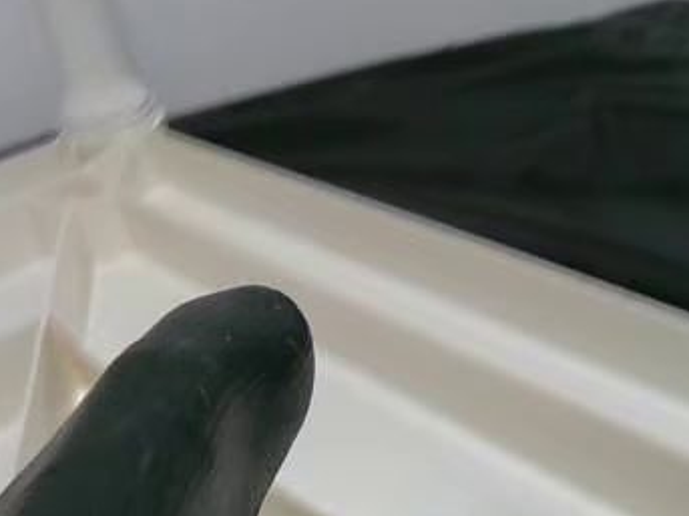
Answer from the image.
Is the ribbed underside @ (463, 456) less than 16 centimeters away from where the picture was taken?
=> Nope.
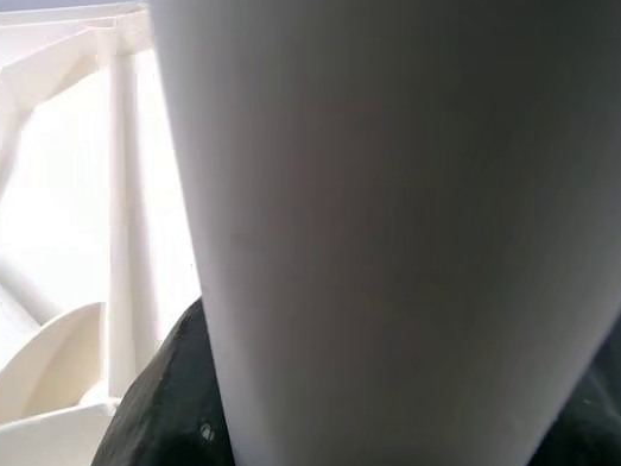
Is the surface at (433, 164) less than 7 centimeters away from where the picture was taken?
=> Yep.
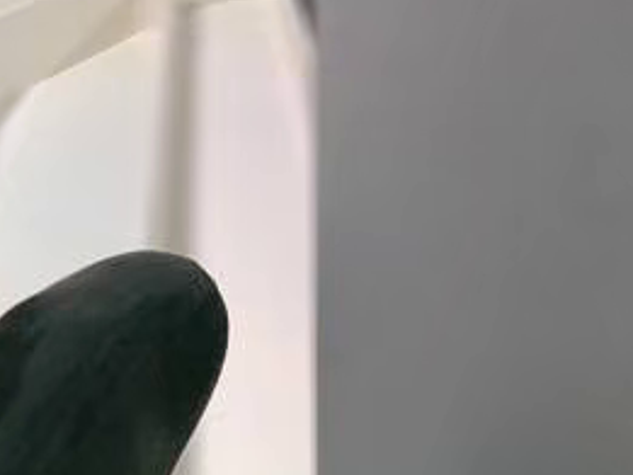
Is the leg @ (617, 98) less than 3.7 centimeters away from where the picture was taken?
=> Nope.
